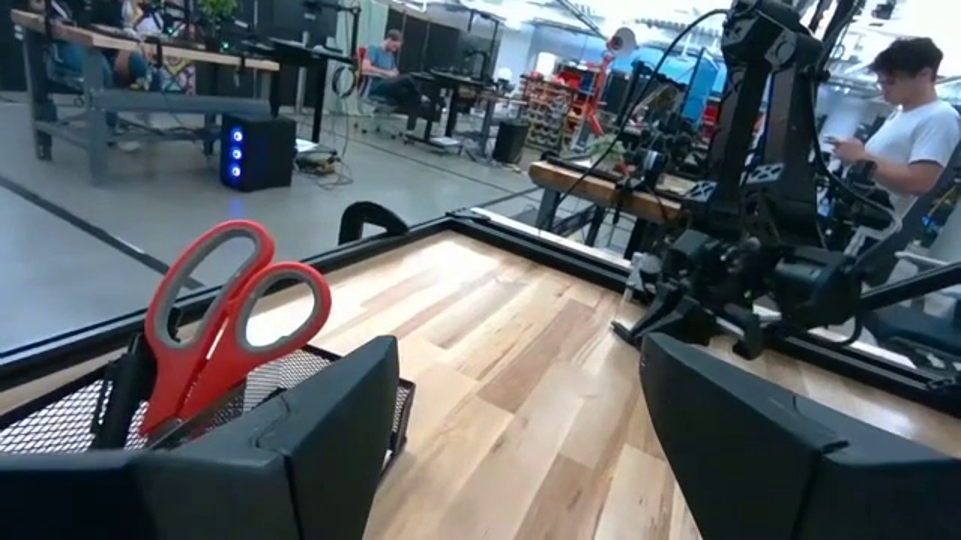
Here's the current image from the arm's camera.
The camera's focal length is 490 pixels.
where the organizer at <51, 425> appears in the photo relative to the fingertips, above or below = below
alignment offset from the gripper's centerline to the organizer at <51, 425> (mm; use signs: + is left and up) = +192, -74
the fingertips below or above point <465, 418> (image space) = above
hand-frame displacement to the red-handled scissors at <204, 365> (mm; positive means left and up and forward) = +137, -58, +95
